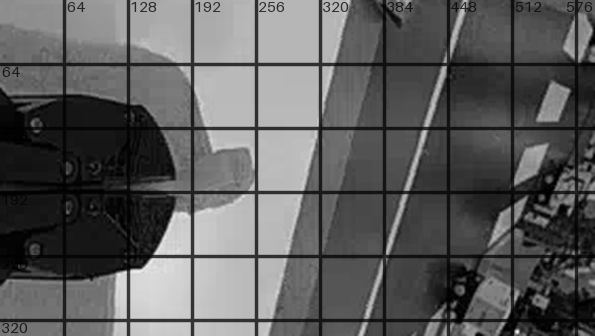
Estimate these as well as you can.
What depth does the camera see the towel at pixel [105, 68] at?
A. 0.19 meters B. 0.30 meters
B
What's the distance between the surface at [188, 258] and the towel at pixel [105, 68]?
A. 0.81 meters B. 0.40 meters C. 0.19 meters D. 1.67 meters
C
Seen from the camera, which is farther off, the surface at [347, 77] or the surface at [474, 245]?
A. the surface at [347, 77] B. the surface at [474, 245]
B
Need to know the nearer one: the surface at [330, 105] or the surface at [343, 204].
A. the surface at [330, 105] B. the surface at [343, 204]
A
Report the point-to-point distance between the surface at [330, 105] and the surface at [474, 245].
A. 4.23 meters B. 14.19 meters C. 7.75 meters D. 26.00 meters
A
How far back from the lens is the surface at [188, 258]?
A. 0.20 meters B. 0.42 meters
B
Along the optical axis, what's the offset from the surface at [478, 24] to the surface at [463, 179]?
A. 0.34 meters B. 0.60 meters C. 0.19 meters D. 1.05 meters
D
